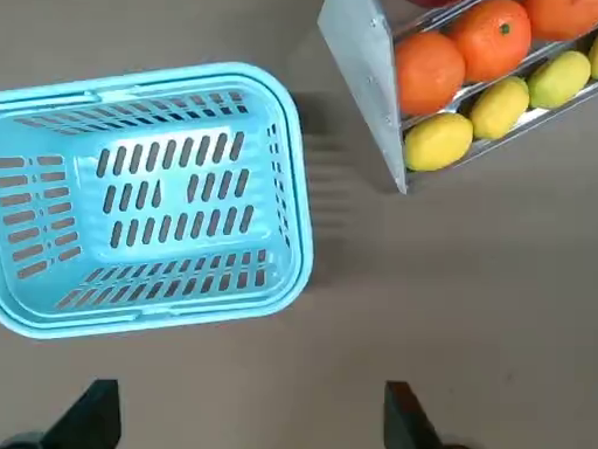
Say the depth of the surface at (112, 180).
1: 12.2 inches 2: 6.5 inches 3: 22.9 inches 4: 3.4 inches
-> 3
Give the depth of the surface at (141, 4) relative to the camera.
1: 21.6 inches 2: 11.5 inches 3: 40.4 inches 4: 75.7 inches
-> 1
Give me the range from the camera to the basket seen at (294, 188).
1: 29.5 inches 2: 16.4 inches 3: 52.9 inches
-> 2
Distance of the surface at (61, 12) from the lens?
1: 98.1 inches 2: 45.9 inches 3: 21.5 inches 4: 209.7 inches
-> 3
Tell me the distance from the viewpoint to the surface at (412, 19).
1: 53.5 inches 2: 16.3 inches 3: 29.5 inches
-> 2
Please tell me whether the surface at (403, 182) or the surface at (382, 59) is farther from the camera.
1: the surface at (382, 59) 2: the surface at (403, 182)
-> 2
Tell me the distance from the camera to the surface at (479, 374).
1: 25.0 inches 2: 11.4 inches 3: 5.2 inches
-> 1
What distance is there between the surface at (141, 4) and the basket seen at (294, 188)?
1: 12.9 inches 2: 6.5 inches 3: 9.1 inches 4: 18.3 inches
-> 1
